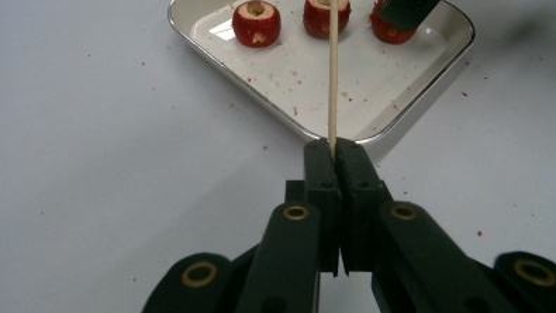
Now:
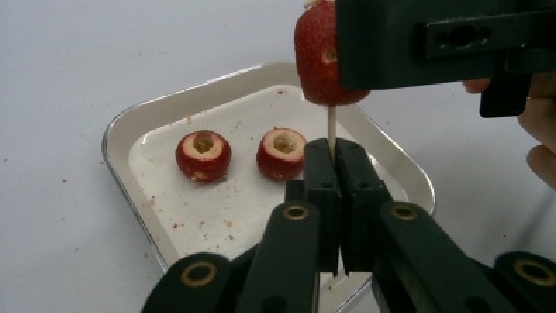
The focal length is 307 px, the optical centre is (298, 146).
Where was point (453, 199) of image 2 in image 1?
[489, 36]
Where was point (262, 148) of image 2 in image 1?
[308, 5]
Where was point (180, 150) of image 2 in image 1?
[237, 15]
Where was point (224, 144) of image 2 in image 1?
[274, 8]
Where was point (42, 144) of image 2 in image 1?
[114, 41]
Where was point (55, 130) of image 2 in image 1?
[119, 30]
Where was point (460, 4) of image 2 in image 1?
moved
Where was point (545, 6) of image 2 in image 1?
moved
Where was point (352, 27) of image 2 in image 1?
moved
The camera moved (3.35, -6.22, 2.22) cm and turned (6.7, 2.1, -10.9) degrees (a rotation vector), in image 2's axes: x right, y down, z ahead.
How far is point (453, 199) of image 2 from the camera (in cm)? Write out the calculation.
Same point in image 1: (489, 36)
Lens distortion: small
Without the rotation = (489, 36) rotated by (-6.7, -2.1, 10.9) degrees = (482, 111)
Parallax in y = 111 - 199 = -88 px
Pixels from centre = 111 - 146 = -35 px
Depth = (focal length · move down - pixels from centre · move ahead) / parallax = (307 · (-6.22) - (-35) · 2.22) / (-88) = (-1909.54 - (-77.7)) / (-88) = -1831.84 / (-88) = 20.8 cm
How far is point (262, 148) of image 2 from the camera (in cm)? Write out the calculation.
Same point in image 1: (308, 5)
Lens distortion: small
Without the rotation = (308, 5) rotated by (-6.7, -2.1, 10.9) degrees = (319, 50)
Parallax in y = 50 - 148 = -98 px
Pixels from centre = 50 - 146 = -96 px
Depth = (focal length · move down - pixels from centre · move ahead) / parallax = (307 · (-6.22) - (-96) · 2.22) / (-98) = (-1909.54 - (-213.12)) / (-98) = -1696.42 / (-98) = 17.3 cm
